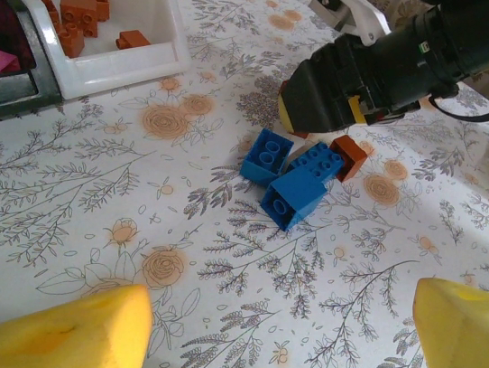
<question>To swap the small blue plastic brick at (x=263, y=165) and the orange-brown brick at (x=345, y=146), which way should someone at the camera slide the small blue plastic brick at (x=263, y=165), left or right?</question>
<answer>right</answer>
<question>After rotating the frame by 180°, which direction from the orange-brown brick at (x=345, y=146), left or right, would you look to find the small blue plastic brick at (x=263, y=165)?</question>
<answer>right</answer>
